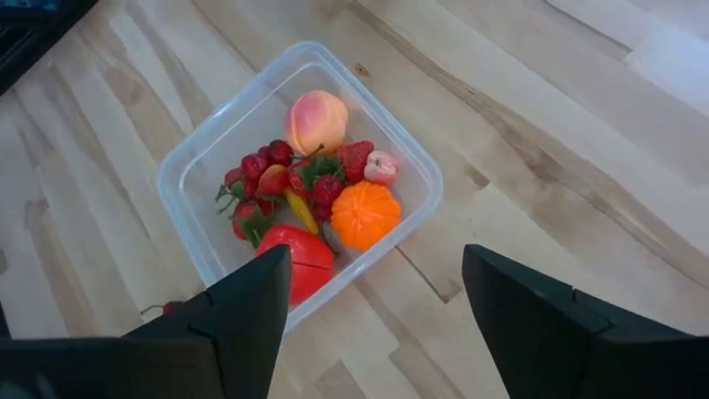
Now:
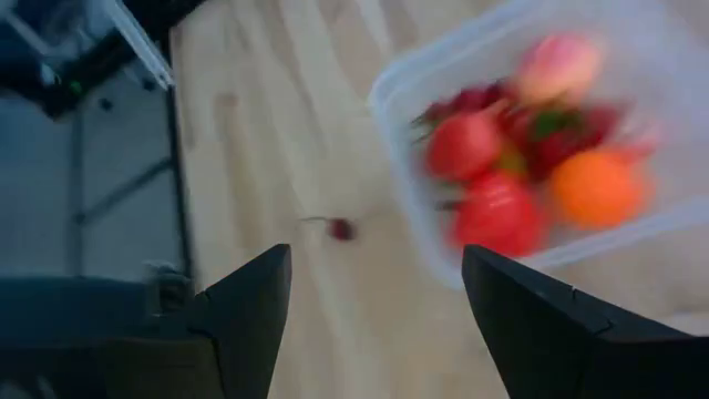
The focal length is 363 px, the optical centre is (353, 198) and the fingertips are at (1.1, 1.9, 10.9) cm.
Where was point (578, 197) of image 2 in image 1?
[351, 227]
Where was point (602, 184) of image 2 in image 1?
[367, 208]
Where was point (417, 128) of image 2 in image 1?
[220, 197]
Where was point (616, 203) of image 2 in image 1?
[379, 223]
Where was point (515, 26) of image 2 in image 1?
[268, 95]
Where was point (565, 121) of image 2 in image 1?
[328, 167]
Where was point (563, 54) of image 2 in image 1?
[311, 113]
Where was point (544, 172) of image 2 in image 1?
[323, 212]
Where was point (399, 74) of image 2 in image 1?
[183, 157]
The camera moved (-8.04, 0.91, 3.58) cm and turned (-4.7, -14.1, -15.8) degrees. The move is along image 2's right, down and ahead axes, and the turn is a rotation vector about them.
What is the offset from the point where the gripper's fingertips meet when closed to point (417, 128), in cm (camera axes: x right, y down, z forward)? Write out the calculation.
In image 1: (220, 197)
Lens distortion: small
With the camera's turn undone = (220, 197) rotated by (4.7, 14.1, 15.8) degrees = (322, 146)
Parallax in x = 322 - 417 = -95 px
Pixels from centre = 322 - 353 = -31 px
Depth = (focal length · move right - pixels from centre · move ahead) / parallax = (363 · (-8.04) - (-31) · 3.58) / (-95) = (-2918.52 - (-110.98)) / (-95) = -2807.54 / (-95) = 29.6 cm
Right of the camera = (x - centre x) · depth / focal length = (417 - 353) · 29.6 / 363 = 5.2 cm
Down from the camera = (y - centre y) · depth / focal length = (128 - 198) · 29.6 / 363 = -5.7 cm
From the fingertips = (right, down, depth) - fingertips = (5.2, -5.7, 29.6) - (1.1, 1.9, 10.9) = (4.1, -7.6, 18.7) cm
If I closed now, would that point be between the fingertips? no
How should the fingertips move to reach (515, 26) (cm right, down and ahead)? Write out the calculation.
In image 1: (268, 95)
Lens distortion: small
With the camera's turn undone = (268, 95) rotated by (4.7, 14.1, 15.8) degrees = (392, 57)
Parallax in x = 392 - 515 = -123 px
Pixels from centre = 392 - 353 = 39 px
Depth = (focal length · move right - pixels from centre · move ahead) / parallax = (363 · (-8.04) - 39 · 3.58) / (-123) = (-2918.52 - 139.62) / (-123) = -3058.14 / (-123) = 24.9 cm
Right of the camera ≈ 11.3 cm
Down from the camera ≈ -12.0 cm
From the fingertips = (right, down, depth) - fingertips = (11.3, -12.0, 24.9) - (1.1, 1.9, 10.9) = (10.2, -13.9, 14.0) cm
If I closed now, would that point be between the fingertips? no
